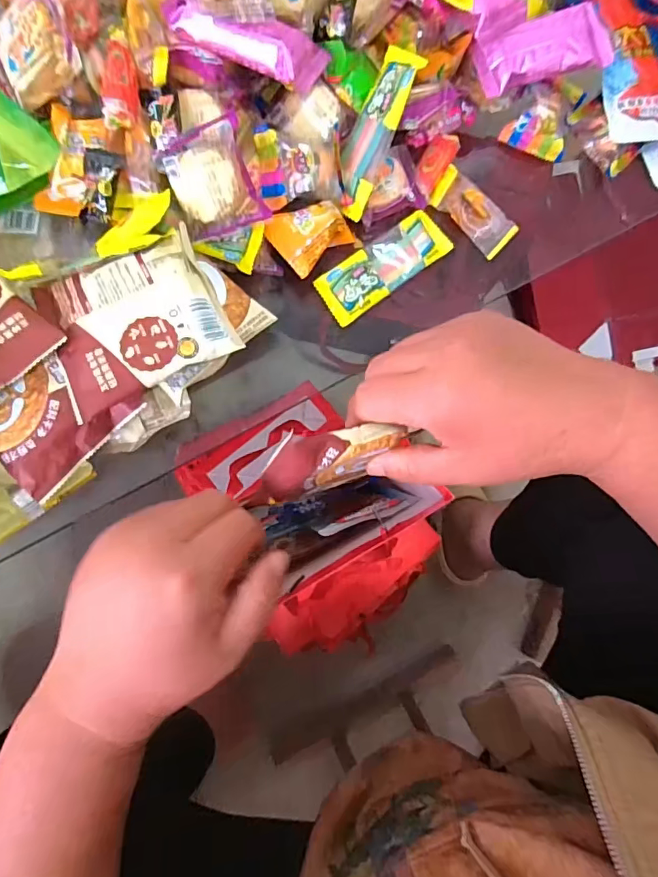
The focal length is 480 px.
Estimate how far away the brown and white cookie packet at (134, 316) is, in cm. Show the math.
Endpoints: (60, 325), (197, 262)
Real size ≈ 9.0 cm
Size in the image = sqrt((197 - 60)^2 + (325 - 262)^2) = 151 px
Distance from the camera = focal length * real size / size in the image = 480 * 9.0 / 151 = 28.6 cm
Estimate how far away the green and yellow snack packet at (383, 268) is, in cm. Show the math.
Endpoints: (326, 307), (437, 226)
Real size ≈ 9.9 cm
Size in the image = sqrt((437 - 326)^2 + (307 - 226)^2) = 137 px
Distance from the camera = focal length * real size / size in the image = 480 * 9.9 / 137 = 34.7 cm
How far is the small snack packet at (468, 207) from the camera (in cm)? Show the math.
Endpoints: (439, 181), (506, 246)
Real size ≈ 6.9 cm
Size in the image = sqrt((506 - 439)^2 + (246 - 181)^2) = 93 px
Distance from the camera = focal length * real size / size in the image = 480 * 6.9 / 93 = 35.6 cm
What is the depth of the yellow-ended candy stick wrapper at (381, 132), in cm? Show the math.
Endpoints: (410, 50), (342, 210)
Real size ≈ 11.4 cm
Size in the image = sqrt((410 - 342)^2 + (210 - 50)^2) = 174 px
Distance from the camera = focal length * real size / size in the image = 480 * 11.4 / 174 = 31.4 cm
